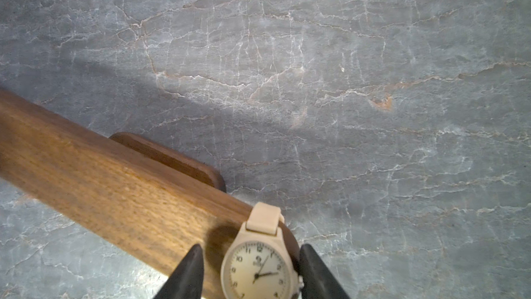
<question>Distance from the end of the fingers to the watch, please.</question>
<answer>It measures 1.8cm.</answer>
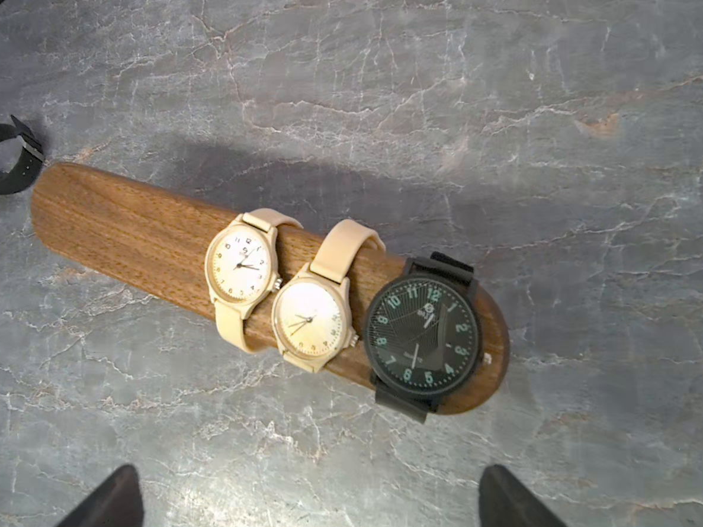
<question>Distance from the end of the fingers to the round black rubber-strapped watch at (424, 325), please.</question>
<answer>It measures 6.7cm.</answer>
